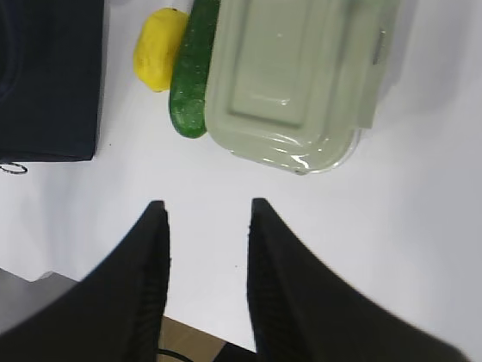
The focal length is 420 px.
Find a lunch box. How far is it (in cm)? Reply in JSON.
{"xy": [298, 52], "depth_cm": 23.0}
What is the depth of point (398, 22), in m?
0.256
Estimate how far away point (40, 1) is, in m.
0.370
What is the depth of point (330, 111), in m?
0.220
